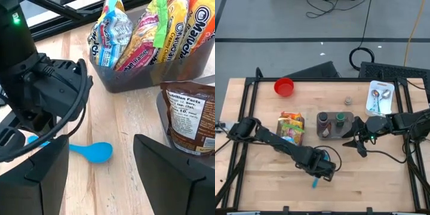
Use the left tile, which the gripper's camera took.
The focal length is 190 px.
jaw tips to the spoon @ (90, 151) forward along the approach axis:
18.1 centimetres
